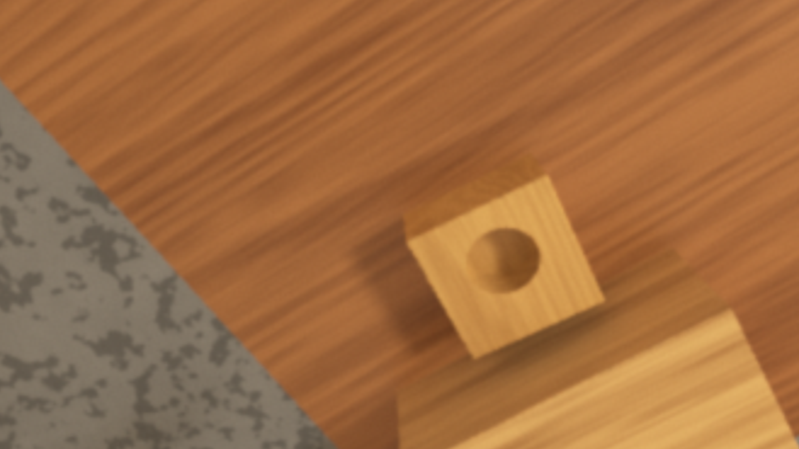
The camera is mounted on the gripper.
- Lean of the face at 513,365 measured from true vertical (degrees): 0
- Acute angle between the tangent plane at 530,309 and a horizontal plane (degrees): 0
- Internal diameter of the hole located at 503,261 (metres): 0.029
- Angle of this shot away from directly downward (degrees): 26
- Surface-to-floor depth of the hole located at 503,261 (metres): 0.015
